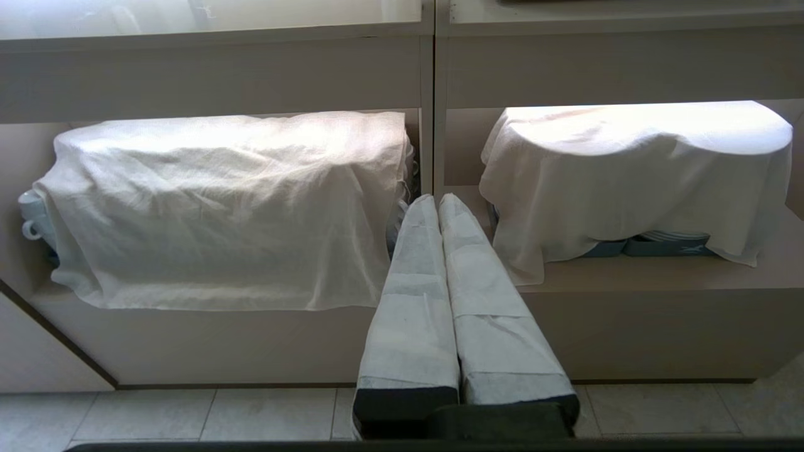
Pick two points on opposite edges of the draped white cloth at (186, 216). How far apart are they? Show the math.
Physical span ≈ 74.1 cm
Endpoints: (25, 223), (395, 208)
Apparent span = √((395 - 25)² + (223 - 208)²) = 370 px
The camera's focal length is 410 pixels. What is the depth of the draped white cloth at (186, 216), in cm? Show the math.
Depth = focal length × physical span / apparent span = 410 × 74.1 / 370 = 82.1 cm
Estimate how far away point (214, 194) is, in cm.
79.8
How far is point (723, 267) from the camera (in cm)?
84.3
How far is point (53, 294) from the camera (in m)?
0.869
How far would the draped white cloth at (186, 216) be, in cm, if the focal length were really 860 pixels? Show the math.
Depth = focal length × physical span / apparent span = 860 × 74.1 / 370 = 172.2 cm
